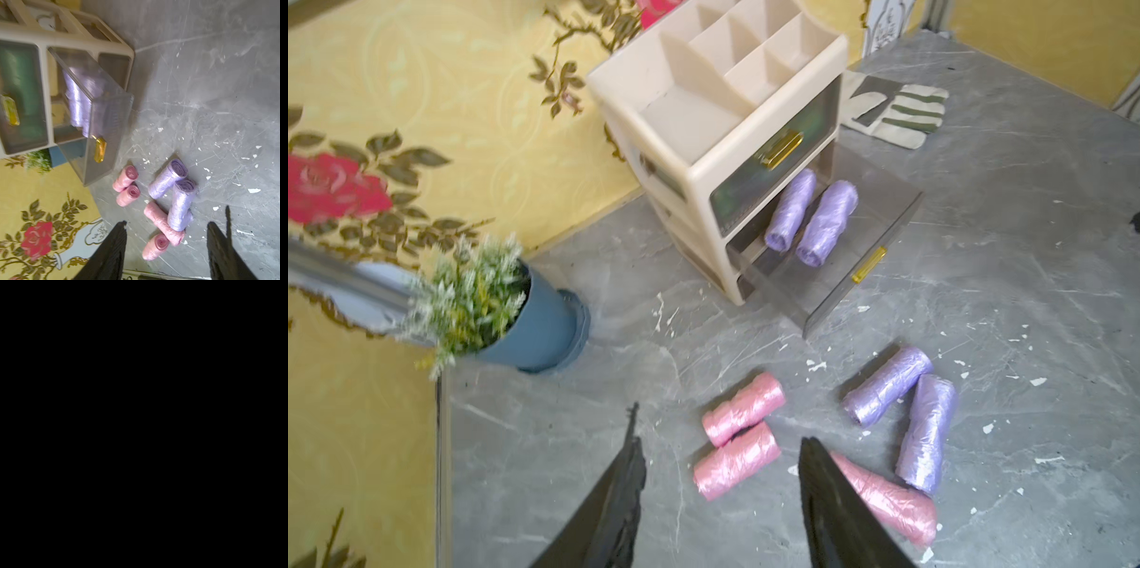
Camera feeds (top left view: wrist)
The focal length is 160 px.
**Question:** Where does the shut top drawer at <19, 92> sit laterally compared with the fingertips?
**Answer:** left by 21.5 centimeters

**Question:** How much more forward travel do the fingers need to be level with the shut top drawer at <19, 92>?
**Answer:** 17.5 centimeters

